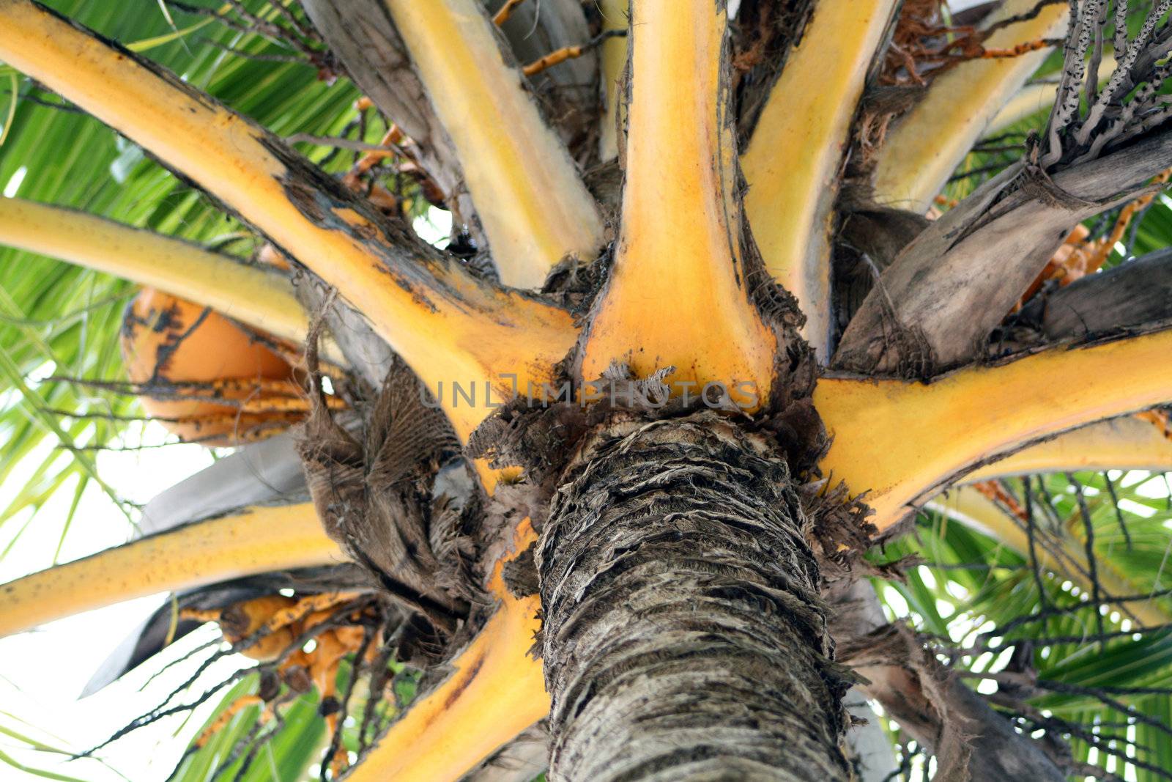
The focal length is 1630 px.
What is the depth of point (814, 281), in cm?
141.7
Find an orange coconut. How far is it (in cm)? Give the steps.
Position in the image: (204, 359)
Opposite edges: (124, 316), (284, 427)
Size in the image = √((284 - 124)² + (427 - 316)²) = 195 px
Actual size ≈ 20.0 cm
Distance = focal length · actual size / size in the image = 1630 · 20.0 / 195 = 167.2 cm
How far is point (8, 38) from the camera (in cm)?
127.0
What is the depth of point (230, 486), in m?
1.60
